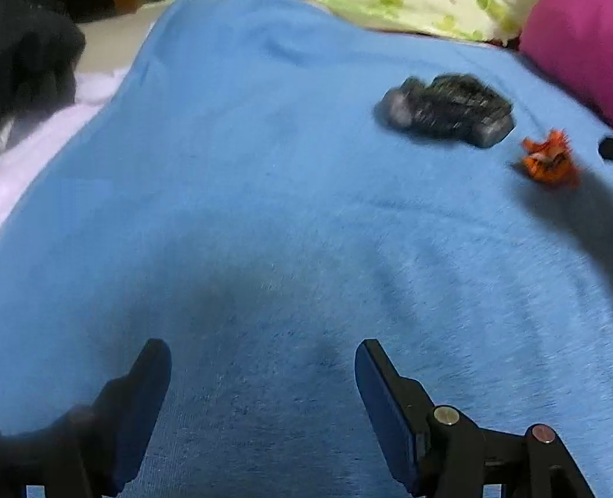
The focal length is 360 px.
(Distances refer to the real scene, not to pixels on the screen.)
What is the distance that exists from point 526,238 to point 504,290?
0.176 ft

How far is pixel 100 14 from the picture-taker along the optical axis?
25.89 inches

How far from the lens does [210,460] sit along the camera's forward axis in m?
0.138

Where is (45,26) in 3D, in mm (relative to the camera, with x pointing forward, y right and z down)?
(367, -397, -362)

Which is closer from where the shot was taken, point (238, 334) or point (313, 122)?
point (238, 334)

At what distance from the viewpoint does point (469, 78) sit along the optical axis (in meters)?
0.275

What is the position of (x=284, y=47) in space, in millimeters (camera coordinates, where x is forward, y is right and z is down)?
(464, -24, -296)

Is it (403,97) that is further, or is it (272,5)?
(272,5)

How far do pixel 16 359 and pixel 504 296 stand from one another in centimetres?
30.8

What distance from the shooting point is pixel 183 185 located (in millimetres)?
264

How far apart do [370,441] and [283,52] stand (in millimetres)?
490

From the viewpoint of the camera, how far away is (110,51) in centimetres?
49.9

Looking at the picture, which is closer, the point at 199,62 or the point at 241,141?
the point at 241,141

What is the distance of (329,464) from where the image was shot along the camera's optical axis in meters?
0.137

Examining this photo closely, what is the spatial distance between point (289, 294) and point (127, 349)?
0.097 m

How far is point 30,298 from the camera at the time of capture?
19.5cm

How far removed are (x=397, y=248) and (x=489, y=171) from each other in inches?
4.94

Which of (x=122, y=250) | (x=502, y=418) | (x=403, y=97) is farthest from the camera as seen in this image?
(x=403, y=97)

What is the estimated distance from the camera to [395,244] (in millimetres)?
221

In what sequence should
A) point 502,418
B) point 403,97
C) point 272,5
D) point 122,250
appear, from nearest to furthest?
point 502,418 → point 122,250 → point 403,97 → point 272,5

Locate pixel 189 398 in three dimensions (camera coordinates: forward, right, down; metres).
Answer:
(0.158, -0.056, 0.074)

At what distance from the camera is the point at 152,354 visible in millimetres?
98

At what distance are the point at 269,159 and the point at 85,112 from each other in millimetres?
337
